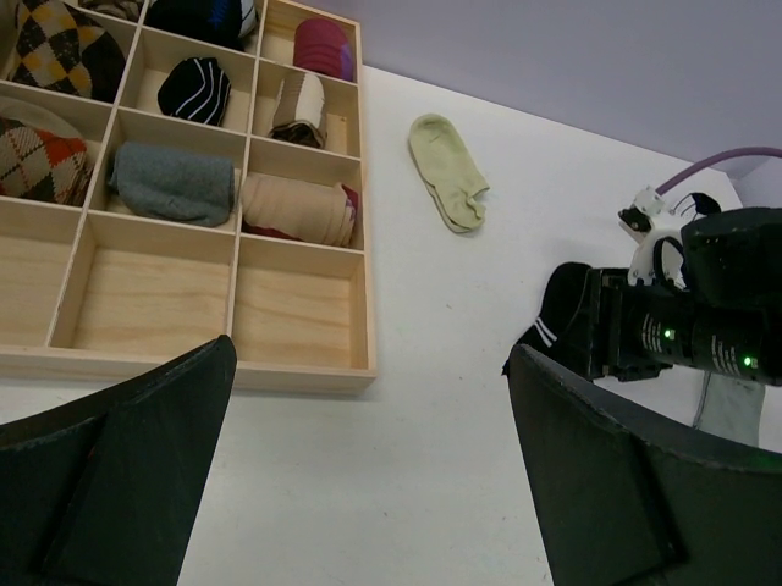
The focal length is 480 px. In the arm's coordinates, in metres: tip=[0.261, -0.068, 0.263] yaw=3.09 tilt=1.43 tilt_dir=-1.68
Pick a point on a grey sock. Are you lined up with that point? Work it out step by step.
Grey sock: at (166, 183)
Going straight down, the gripper lands at: (256, 480)
Error right in the picture ≈ -0.113 m
Error up in the picture ≈ 0.220 m
Picture right, in the arm's axes = (cos(yaw), sin(yaw)) = (cos(3.09), sin(3.09)) = (-0.999, 0.052)
Picture up, in the arm's axes = (-sin(yaw), cos(yaw)) = (-0.052, -0.999)
Move = error right × picture right + error up × picture up = -0.113 × (-0.999, 0.052) + 0.220 × (-0.052, -0.999) = (0.101, -0.226) m
Goal = tip + move = (0.261, -0.068) + (0.101, -0.226) = (0.362, -0.294) m
Distance to move = √(0.101² + (-0.226)²) = 0.248 m
Lined up (within 0.02 m)? 0.248 ≥ 0.02, so no
